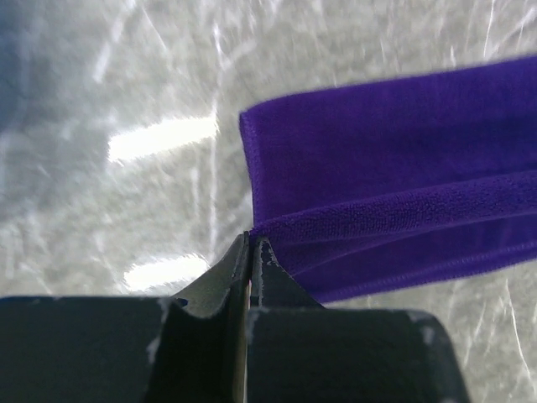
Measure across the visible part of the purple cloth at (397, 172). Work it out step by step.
True size ~ 15.2 cm
Opposite edges: (383, 81), (415, 284)
Apparent size = sqrt((415 - 383)**2 + (284 - 81)**2) = 206 px
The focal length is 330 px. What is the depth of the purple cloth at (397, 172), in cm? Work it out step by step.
Depth = focal length * true size / apparent size = 330 * 15.2 / 206 = 24.3 cm
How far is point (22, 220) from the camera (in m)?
0.224
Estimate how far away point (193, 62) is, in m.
0.219
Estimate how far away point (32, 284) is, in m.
0.231
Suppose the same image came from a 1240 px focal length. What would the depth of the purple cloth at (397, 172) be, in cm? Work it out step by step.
Depth = focal length * true size / apparent size = 1240 * 15.2 / 206 = 91.5 cm
